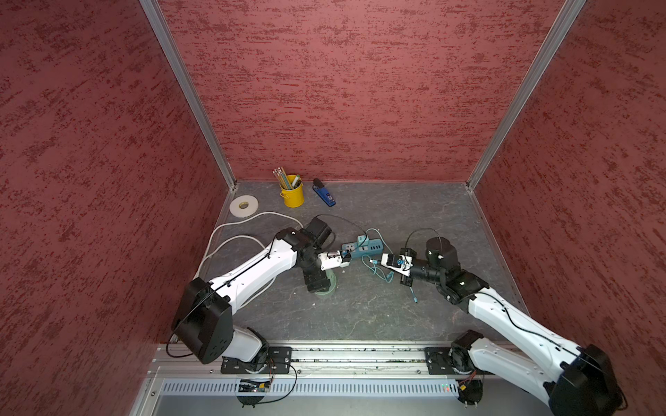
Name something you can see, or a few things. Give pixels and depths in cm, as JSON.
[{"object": "teal power strip", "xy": [373, 247], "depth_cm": 97.1}, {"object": "teal charging cable", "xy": [387, 277], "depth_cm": 87.7}, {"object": "green meat grinder", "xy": [331, 276], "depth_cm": 79.3}, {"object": "blue black stapler", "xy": [317, 186], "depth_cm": 117.6}, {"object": "yellow pencil cup", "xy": [293, 197], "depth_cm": 107.7}, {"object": "white tape roll", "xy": [241, 206], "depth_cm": 113.2}]
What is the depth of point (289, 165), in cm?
118.5
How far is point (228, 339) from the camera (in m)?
0.460
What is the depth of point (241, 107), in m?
0.967
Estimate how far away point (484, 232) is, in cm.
107.0
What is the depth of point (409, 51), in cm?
80.5
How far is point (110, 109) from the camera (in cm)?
60.9
